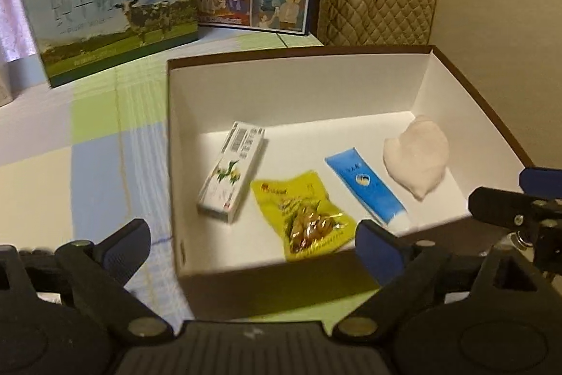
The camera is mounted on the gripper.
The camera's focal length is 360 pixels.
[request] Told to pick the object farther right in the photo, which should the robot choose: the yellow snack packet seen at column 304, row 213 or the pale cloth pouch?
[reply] the pale cloth pouch
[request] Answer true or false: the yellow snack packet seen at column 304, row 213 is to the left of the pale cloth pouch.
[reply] true
